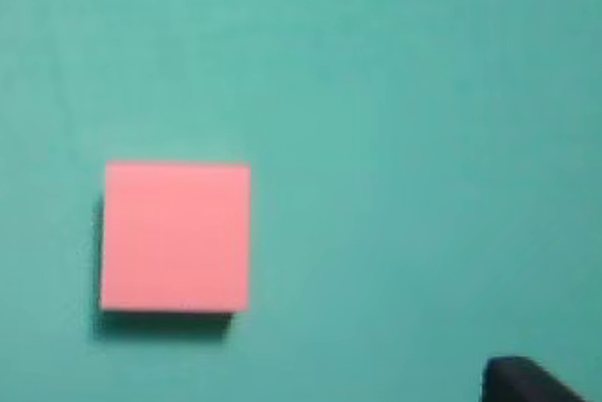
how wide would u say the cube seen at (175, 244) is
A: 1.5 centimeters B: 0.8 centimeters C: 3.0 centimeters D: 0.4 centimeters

C

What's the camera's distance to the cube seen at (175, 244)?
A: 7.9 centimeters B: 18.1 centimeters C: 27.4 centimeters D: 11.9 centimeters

B

